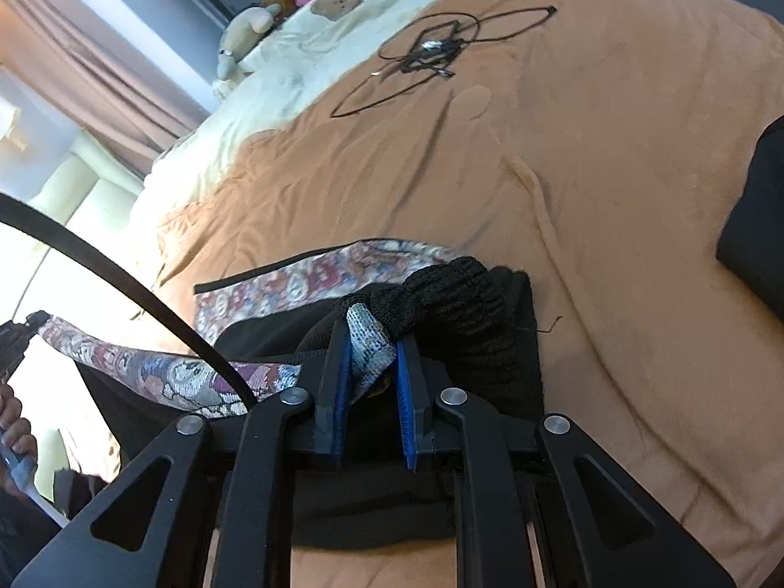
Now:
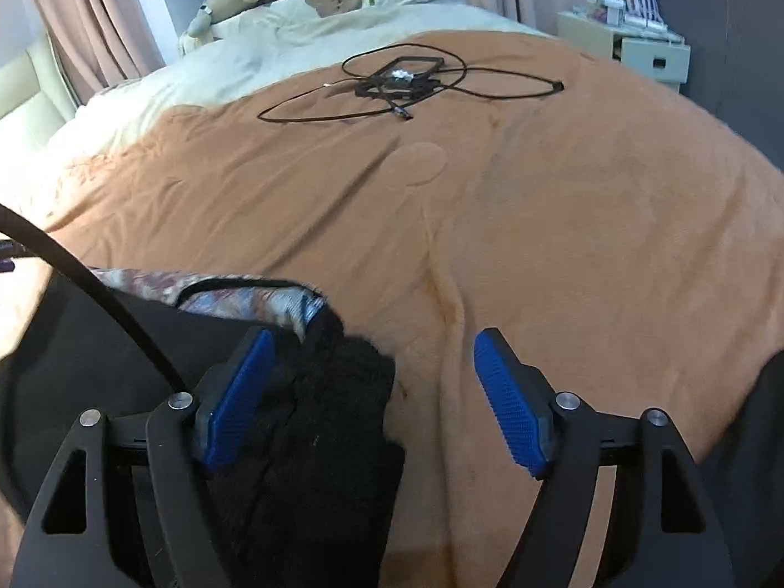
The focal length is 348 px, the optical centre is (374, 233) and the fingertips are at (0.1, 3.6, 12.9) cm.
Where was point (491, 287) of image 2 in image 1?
[550, 159]
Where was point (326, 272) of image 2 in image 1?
[441, 191]
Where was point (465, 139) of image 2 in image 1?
[497, 74]
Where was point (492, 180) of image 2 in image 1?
[526, 94]
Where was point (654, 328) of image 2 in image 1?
[669, 152]
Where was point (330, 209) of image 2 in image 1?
[426, 152]
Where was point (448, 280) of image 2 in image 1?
[521, 164]
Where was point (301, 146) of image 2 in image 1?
[382, 122]
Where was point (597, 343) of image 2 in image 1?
[632, 173]
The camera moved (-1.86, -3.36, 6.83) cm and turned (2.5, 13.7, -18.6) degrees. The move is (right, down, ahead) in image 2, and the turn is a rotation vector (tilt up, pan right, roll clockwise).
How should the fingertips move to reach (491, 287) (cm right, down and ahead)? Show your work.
Same point in image 1: (550, 159)
Lens distortion: too large to triangulate
Depth by eye: about 18.7 cm
Right of the camera: about 6.6 cm
Down from the camera: about 3.0 cm
Offset = (right, down, depth) - fingertips = (6.6, 3.0, 18.7) - (0.1, 3.6, 12.9) = (6.5, -0.6, 5.8) cm
Between the fingers? no
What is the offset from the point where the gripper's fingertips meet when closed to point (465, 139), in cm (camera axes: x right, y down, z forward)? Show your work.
Same point in image 1: (497, 74)
Lens distortion: too large to triangulate
Depth by eye: about 29.5 cm
Right of the camera: about 8.1 cm
Down from the camera: about -8.4 cm
Offset = (right, down, depth) - fingertips = (8.1, -8.4, 29.5) - (0.1, 3.6, 12.9) = (8.0, -12.0, 16.6) cm
Between the fingers? no
